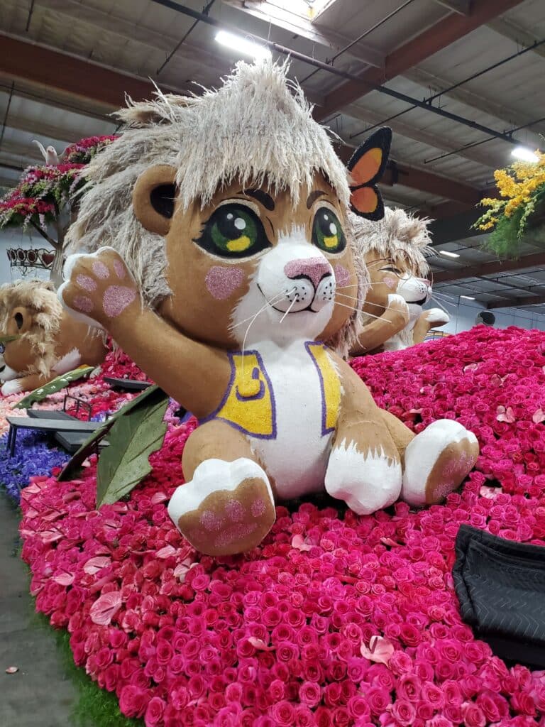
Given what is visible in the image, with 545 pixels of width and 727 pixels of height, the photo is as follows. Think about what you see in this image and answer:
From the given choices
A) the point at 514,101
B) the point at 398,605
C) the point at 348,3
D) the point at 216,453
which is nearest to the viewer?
the point at 398,605

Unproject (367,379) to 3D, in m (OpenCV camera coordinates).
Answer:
(0.29, 0.05, 1.68)

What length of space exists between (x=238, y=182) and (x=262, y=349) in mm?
305

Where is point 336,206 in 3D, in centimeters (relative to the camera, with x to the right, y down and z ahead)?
(13, -31, 109)

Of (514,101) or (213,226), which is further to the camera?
(514,101)

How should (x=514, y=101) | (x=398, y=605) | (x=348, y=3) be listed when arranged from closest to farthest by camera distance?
(x=398, y=605) < (x=348, y=3) < (x=514, y=101)

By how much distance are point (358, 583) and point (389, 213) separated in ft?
5.72

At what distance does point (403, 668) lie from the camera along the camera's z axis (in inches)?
25.5

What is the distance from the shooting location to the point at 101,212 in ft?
3.72

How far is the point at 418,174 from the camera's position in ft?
18.5

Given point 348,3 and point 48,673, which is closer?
point 48,673

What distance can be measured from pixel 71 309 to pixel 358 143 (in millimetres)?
4713

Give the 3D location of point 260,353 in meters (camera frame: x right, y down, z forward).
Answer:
(-0.02, -0.02, 1.02)

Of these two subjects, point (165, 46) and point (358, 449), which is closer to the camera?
point (358, 449)

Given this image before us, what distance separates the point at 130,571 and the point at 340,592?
385 millimetres

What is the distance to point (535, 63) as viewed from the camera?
371 cm

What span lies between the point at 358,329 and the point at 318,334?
0.19 m

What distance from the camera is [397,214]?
2250 millimetres

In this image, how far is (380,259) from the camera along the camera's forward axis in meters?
2.07

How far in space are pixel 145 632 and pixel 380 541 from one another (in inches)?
15.9

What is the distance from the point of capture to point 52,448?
1.96m

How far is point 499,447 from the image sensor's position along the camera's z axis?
1134 mm

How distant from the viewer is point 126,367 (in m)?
2.86
